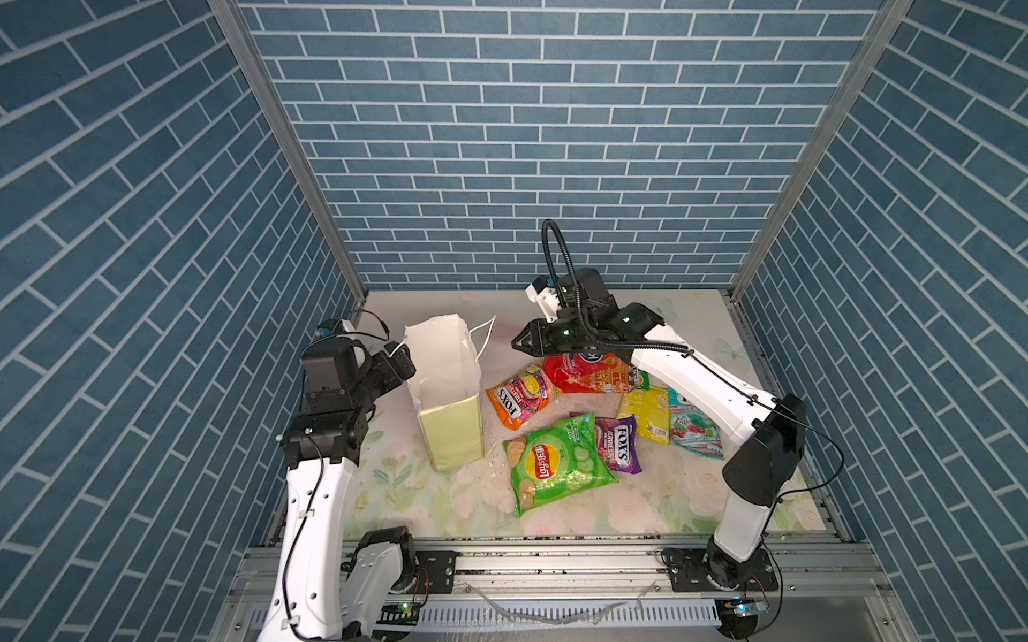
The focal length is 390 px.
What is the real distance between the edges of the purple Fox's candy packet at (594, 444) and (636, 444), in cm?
9.6
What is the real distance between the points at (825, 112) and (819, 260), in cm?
32.0
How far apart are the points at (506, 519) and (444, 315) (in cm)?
44.4
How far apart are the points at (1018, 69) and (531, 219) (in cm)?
85.8
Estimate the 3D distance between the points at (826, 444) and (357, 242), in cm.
128.8
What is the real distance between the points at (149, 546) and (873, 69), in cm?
149.1
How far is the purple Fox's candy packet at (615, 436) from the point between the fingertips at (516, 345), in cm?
32.1
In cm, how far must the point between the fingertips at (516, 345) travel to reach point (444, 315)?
17.1
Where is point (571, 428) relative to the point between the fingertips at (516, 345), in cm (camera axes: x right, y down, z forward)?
11.6, 18.7, 8.7
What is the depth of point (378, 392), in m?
0.62
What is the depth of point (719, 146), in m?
0.92
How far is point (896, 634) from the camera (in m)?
0.70
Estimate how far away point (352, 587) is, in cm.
53.7
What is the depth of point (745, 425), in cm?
47.0
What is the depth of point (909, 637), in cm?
70.3
